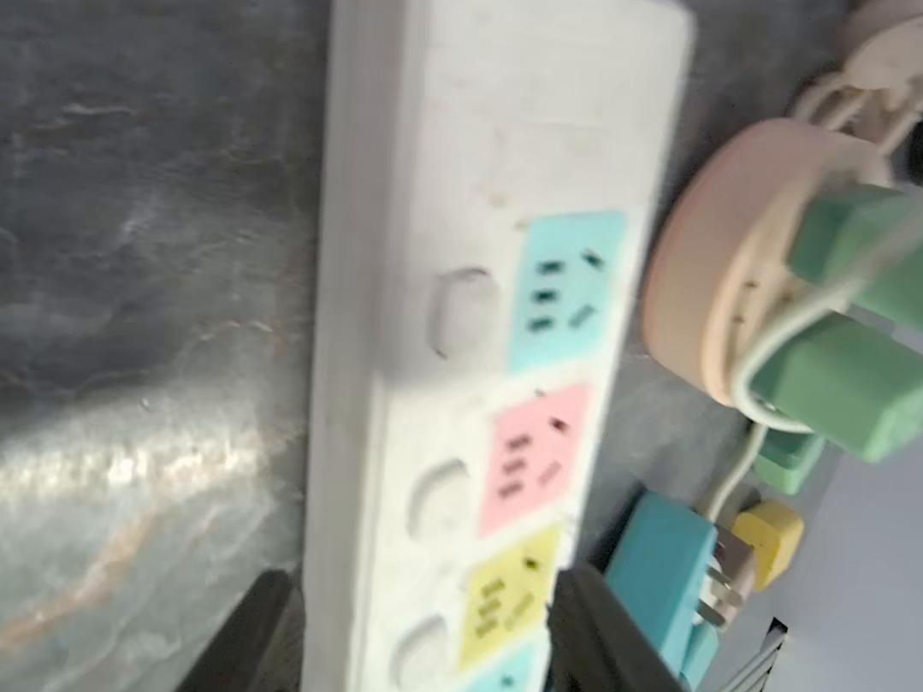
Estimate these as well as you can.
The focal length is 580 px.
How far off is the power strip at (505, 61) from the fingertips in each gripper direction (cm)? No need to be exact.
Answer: right by 1, up by 7 and forward by 4
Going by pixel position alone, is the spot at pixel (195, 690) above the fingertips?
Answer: no
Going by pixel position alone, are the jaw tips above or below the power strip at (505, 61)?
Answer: below
